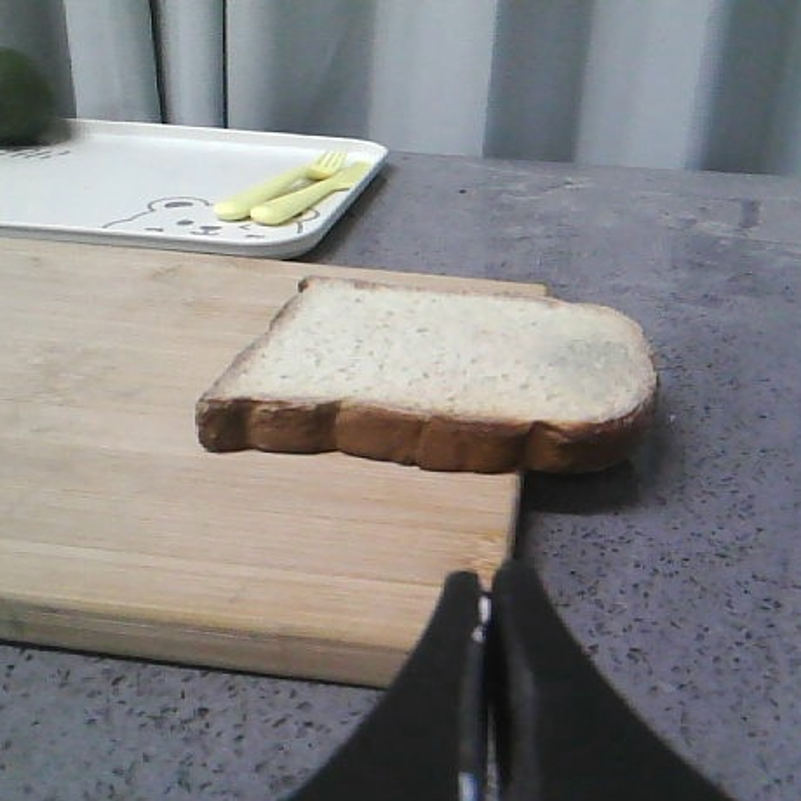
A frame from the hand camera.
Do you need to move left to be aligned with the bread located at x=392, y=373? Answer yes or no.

Yes

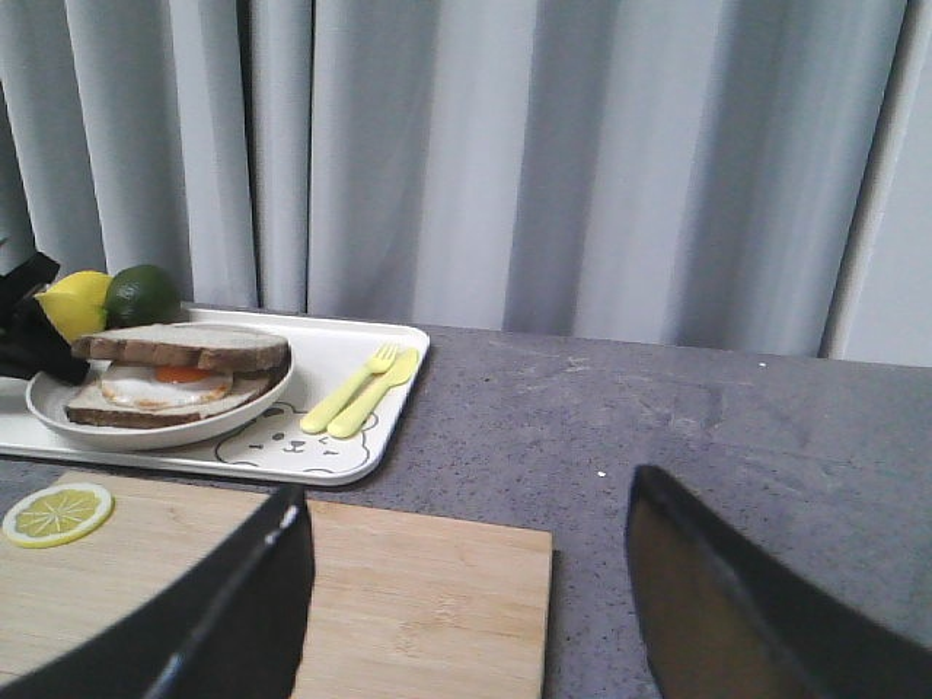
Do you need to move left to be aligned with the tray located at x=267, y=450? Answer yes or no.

Yes

